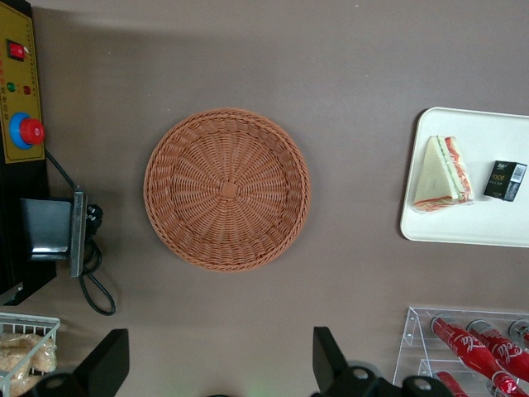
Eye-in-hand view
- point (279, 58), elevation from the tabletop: 0 cm
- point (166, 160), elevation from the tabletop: 4 cm
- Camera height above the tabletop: 62 cm
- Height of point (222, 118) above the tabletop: 5 cm
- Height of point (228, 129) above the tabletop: 2 cm
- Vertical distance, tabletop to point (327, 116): 0 cm
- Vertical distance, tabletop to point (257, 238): 2 cm
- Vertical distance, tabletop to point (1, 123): 11 cm
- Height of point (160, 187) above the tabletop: 4 cm
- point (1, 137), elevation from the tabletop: 12 cm
